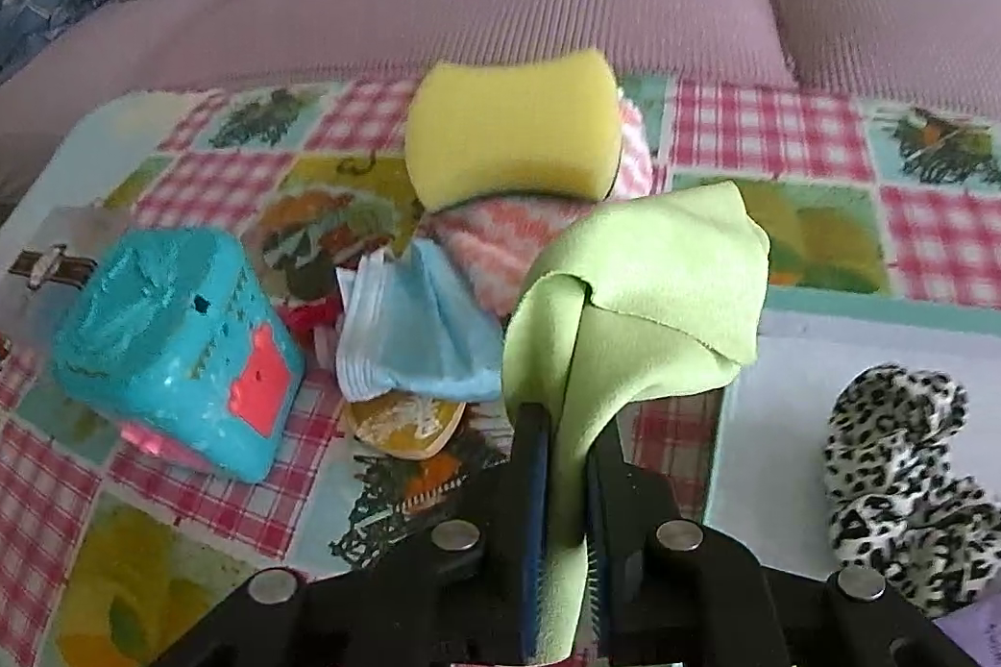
Operator: Seen by the camera, which item is not farther left, the blue face mask or the leopard-print scrunchie?
Robot: The leopard-print scrunchie.
Operator: Under the rule 'ignore the leopard-print scrunchie unless it is the nearer of it and the yellow sponge to the lens', is the leopard-print scrunchie ignored?
Robot: No.
Operator: If I exchange the positions of the yellow sponge and the leopard-print scrunchie, which way does the yellow sponge travel in this photo, right or left?
Robot: Right.
Operator: If the yellow sponge were put where the leopard-print scrunchie is and the leopard-print scrunchie where the yellow sponge is, would the leopard-print scrunchie be moving away from the camera?
Robot: Yes.
